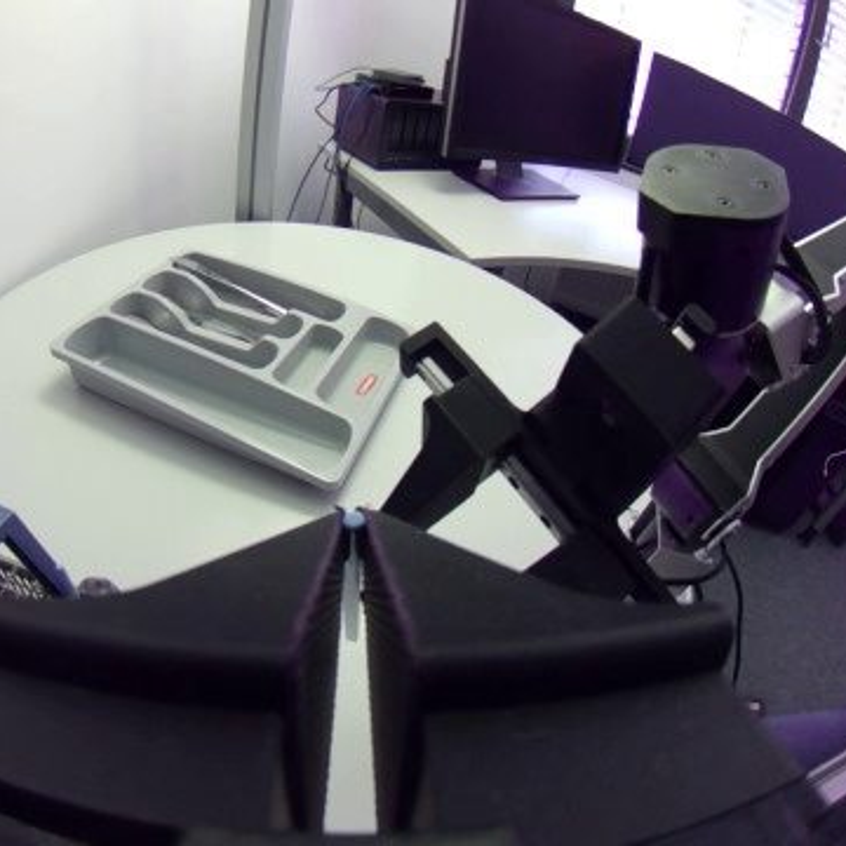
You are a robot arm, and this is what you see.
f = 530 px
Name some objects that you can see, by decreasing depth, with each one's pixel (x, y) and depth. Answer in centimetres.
- black electronic box: [384, 130]; 123.8 cm
- white desk: [440, 210]; 115.2 cm
- black computer monitor: [529, 81]; 111.1 cm
- gray cutlery tray: [290, 377]; 60.5 cm

